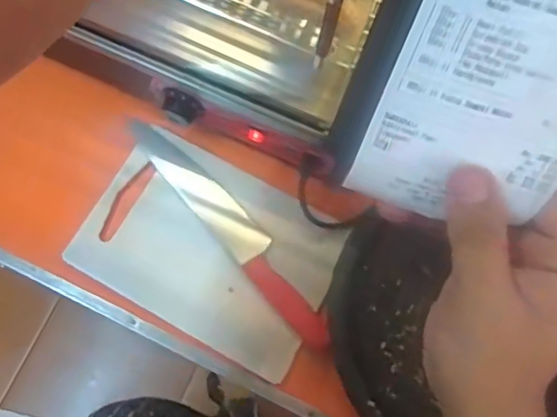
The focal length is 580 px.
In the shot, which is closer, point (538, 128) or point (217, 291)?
point (538, 128)

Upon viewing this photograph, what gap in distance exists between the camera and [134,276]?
68.3 centimetres

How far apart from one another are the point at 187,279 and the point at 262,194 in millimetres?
136

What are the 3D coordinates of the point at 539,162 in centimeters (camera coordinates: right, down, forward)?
(10.1, -1.8, 23.3)

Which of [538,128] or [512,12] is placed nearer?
[512,12]

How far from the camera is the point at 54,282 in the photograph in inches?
26.85

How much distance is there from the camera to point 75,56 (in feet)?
2.399

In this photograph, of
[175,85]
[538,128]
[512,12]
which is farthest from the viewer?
[175,85]

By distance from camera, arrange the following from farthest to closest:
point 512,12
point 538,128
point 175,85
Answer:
point 175,85 > point 538,128 > point 512,12

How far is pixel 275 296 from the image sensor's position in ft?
2.246

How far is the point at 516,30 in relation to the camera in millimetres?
200

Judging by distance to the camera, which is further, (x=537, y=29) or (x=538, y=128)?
(x=538, y=128)

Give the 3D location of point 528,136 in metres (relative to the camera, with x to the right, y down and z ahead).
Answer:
(0.094, -0.027, 0.227)

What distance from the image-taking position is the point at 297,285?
2.237 ft

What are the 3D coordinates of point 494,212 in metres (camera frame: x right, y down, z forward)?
(0.086, 0.002, 0.238)

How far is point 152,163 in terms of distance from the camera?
0.717 metres

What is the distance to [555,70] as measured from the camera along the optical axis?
20.6cm

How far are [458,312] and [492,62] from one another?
0.344 feet

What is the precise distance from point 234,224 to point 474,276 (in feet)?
1.573

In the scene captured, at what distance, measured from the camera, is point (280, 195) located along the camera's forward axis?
0.691 metres

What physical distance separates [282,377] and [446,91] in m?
0.490

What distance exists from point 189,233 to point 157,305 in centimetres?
9.4
